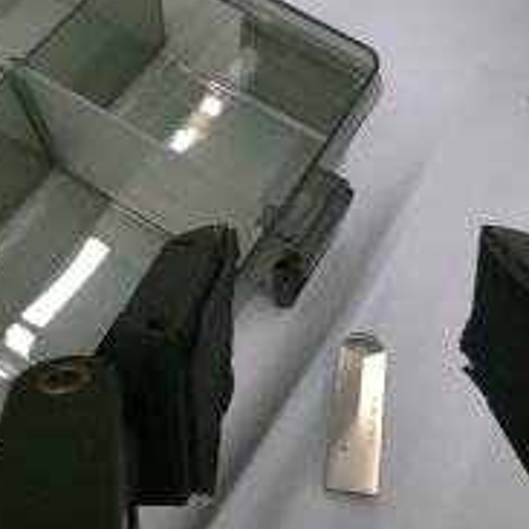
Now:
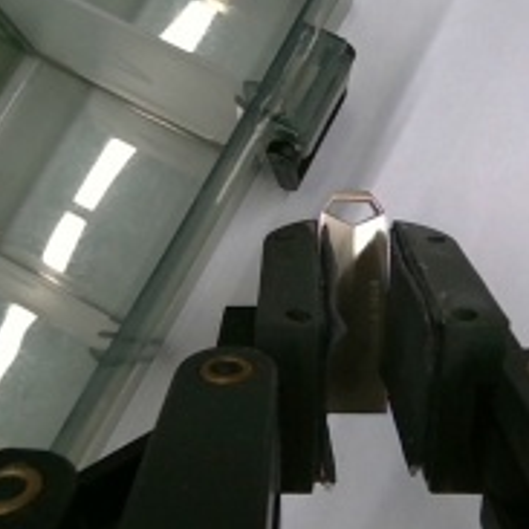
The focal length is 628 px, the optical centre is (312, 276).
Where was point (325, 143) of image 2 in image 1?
[318, 269]
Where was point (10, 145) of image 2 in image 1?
[26, 247]
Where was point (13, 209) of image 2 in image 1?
[20, 305]
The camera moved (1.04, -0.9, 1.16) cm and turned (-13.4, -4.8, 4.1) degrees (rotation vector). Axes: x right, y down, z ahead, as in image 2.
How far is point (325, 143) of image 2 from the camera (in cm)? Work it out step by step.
In image 1: (318, 269)
Lens distortion: small
With the camera's turn undone = (318, 269) rotated by (13.4, 4.8, -4.1) degrees = (366, 116)
Parallax in x = 366 − 325 = 41 px
Pixels from centre = 366 − 312 = 54 px
Depth = (focal length × move right − pixels from centre × move ahead) ÷ parallax = (628 × 1.04 − 54 × 1.16) ÷ 41 = (653.12 − 62.64) ÷ 41 = 590.48 ÷ 41 = 14.4 cm
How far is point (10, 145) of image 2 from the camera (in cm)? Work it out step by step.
In image 1: (26, 247)
Lens distortion: small
With the camera's turn undone = (26, 247) rotated by (13.4, 4.8, -4.1) degrees = (72, 118)
Parallax in x = 72 − 10 = 62 px
Pixels from centre = 72 − 312 = -240 px
Depth = (focal length × move right − pixels from centre × move ahead) ÷ parallax = (628 × 1.04 − (-240) × 1.16) ÷ 62 = (653.12 − (-278.4)) ÷ 62 = 931.52 ÷ 62 = 15.0 cm
